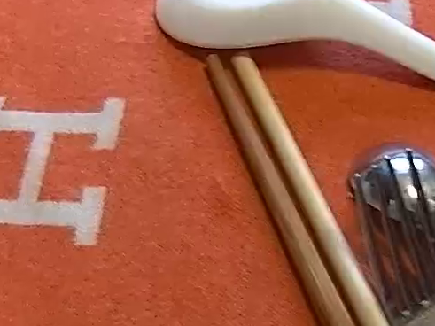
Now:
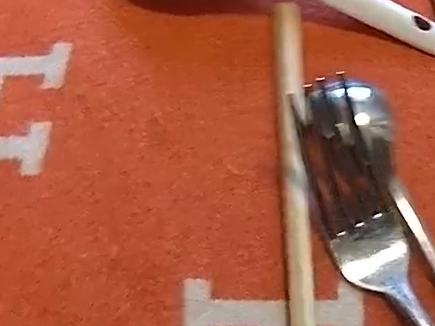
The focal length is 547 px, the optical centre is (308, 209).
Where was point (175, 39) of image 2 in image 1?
[235, 97]
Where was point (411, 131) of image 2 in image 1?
out of view
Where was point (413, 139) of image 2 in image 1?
out of view
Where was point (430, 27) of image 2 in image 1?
out of view
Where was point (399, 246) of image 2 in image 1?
out of view
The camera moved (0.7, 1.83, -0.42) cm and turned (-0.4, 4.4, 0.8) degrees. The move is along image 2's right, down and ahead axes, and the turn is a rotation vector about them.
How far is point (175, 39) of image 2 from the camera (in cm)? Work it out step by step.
Match in image 1: (235, 97)
Lens distortion: too large to triangulate
Depth: about 15.7 cm
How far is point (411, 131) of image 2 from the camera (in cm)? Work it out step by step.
Match in image 1: out of view, so can't triangulate
Depth: about 16.1 cm
